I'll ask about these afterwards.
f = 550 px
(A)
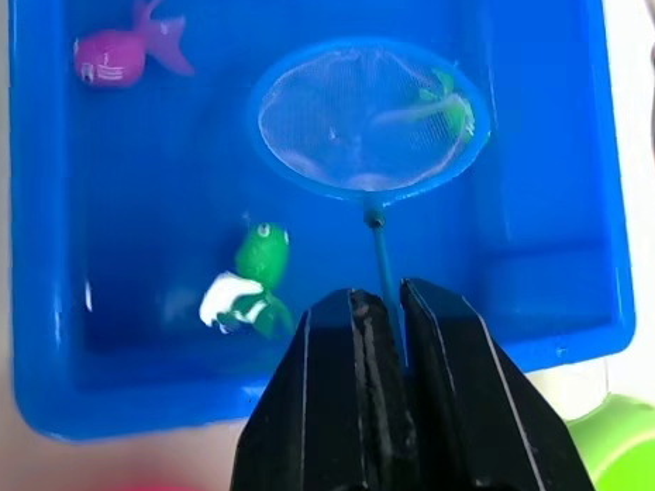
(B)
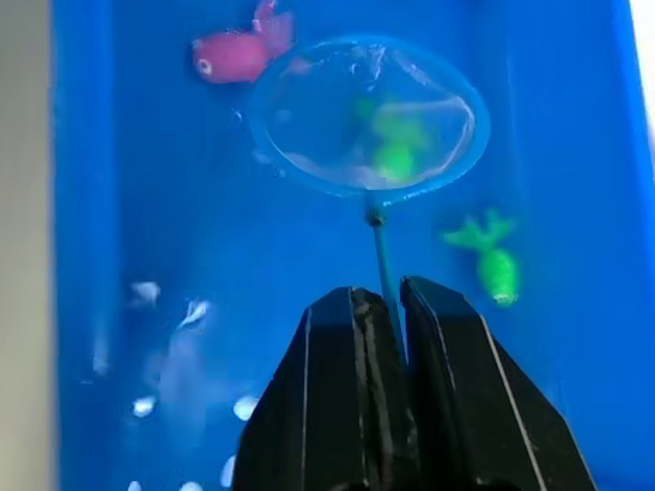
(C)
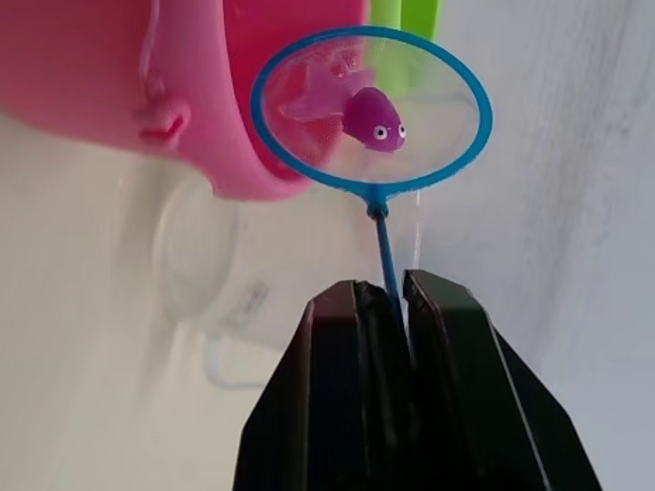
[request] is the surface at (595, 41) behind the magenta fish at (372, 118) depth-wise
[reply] Yes
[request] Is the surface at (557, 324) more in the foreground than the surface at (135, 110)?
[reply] No
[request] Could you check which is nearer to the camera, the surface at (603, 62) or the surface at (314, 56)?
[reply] surface at (314, 56)
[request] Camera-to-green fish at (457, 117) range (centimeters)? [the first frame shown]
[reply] 17.8
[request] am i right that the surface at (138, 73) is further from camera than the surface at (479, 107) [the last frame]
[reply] No
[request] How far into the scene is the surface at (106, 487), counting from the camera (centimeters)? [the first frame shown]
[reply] 17.4
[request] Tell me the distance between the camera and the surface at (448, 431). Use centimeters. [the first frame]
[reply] 6.0
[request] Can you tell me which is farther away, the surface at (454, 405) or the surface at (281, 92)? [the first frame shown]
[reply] surface at (281, 92)
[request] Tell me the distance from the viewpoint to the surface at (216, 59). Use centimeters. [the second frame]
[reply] 18.3
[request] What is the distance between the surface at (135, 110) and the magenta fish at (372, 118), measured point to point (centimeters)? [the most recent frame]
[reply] 6.4
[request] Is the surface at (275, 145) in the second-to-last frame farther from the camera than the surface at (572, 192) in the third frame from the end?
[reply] No
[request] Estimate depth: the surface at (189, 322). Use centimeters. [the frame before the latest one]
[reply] 16.7
